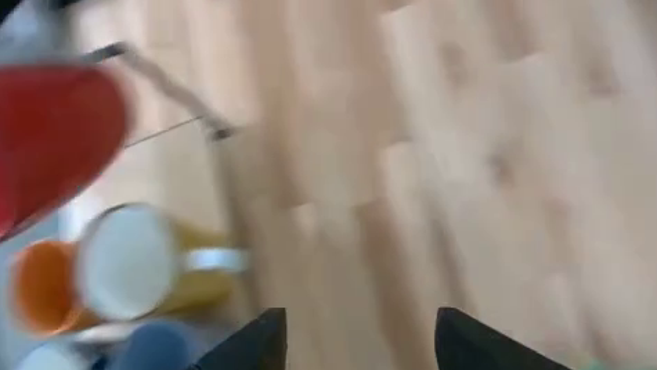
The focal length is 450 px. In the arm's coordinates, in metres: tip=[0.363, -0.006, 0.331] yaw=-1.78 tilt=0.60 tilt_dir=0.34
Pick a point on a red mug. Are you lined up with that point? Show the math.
Red mug: pixel (2, 135)
Where the gripper would land, going straight down: (459, 322)
Offset right in the picture ≈ -0.145 m
Offset up in the picture ≈ 0.073 m
Picture right, in the arm's axes = (cos(yaw), sin(yaw)) = (cos(-1.78), sin(-1.78)) = (-0.208, -0.978)
Picture up, in the arm's axes = (-sin(yaw), cos(yaw)) = (0.978, -0.208)
Move = offset right * picture right + offset up * picture up = -0.145 * (-0.208, -0.978) + 0.073 * (0.978, -0.208) = (0.102, 0.127) m
Goal = tip + move = (0.363, -0.006) + (0.102, 0.127) = (0.465, 0.121) m
Length of the move = sqrt(0.102^2 + 0.127^2) = 0.163 m
Lined up (within 0.02 m)? 0.163 >= 0.02, so no
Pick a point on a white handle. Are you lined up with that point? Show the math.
White handle: pixel (205, 259)
Where the gripper would land, going straight down: (459, 322)
Offset right in the picture ≈ -0.173 m
Offset up in the picture ≈ 0.048 m
Picture right, in the arm's axes = (cos(yaw), sin(yaw)) = (cos(-1.78), sin(-1.78)) = (-0.208, -0.978)
Picture up, in the arm's axes = (-sin(yaw), cos(yaw)) = (0.978, -0.208)
Move = offset right * picture right + offset up * picture up = -0.173 * (-0.208, -0.978) + 0.048 * (0.978, -0.208) = (0.083, 0.159) m
Goal = tip + move = (0.363, -0.006) + (0.083, 0.159) = (0.446, 0.153) m
Length of the move = sqrt(0.083^2 + 0.159^2) = 0.179 m
Lined up (within 0.02 m)? 0.179 >= 0.02, so no
